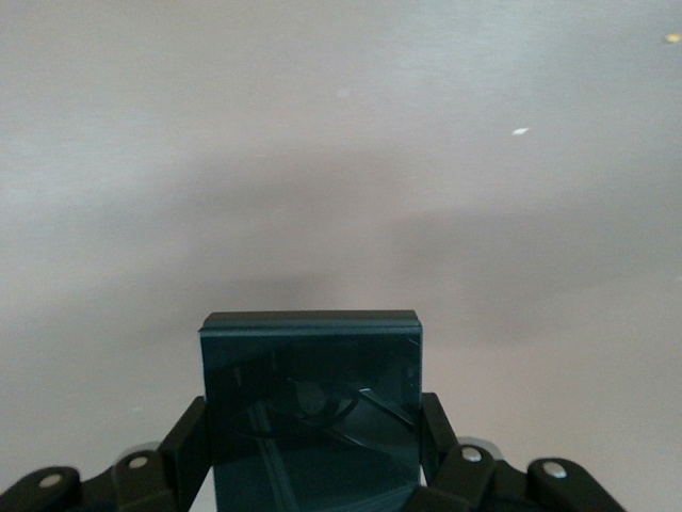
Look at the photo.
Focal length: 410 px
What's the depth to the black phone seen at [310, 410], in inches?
5.1

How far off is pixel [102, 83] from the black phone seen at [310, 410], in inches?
8.3

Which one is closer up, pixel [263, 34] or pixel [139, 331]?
pixel [263, 34]

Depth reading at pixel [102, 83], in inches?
8.9

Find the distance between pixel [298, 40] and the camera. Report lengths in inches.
8.4

